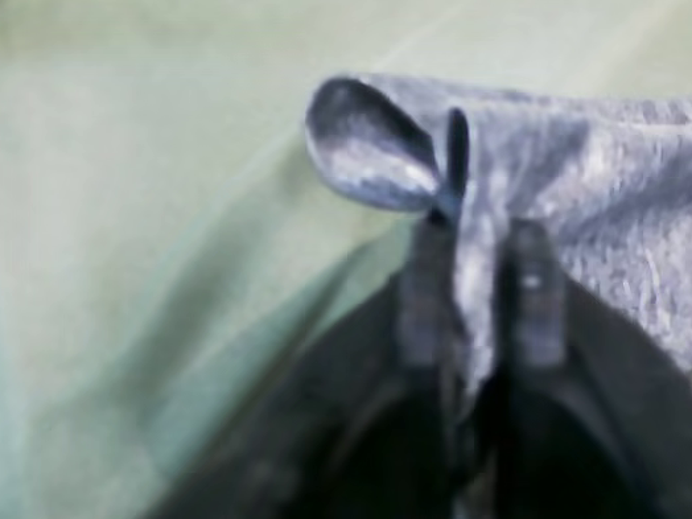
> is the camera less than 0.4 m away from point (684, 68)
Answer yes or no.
Yes
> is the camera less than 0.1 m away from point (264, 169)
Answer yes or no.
No
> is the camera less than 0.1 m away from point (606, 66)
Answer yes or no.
No
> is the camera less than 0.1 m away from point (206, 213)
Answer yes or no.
No
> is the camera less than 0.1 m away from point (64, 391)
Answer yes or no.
No
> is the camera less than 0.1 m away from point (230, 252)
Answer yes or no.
No
